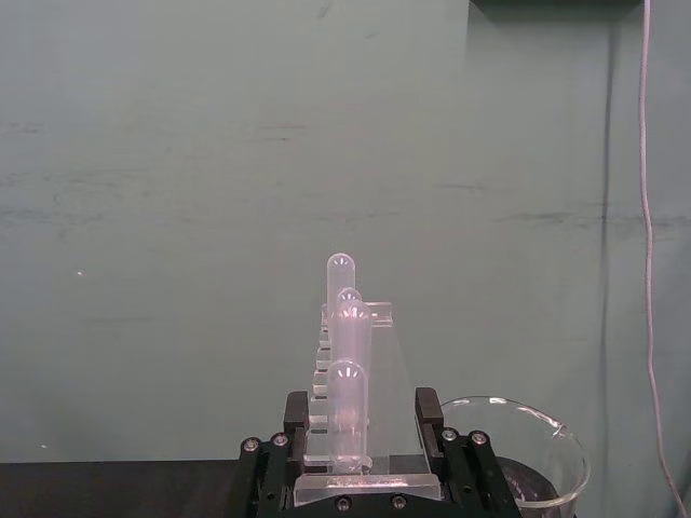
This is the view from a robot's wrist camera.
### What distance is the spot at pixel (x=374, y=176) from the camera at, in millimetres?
666 mm

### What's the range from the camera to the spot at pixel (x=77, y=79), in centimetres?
61.6 cm

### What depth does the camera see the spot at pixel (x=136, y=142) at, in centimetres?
64.6 cm

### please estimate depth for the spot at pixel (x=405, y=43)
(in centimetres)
61.1 cm

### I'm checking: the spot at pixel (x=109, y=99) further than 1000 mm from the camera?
no

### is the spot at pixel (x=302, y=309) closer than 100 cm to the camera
yes

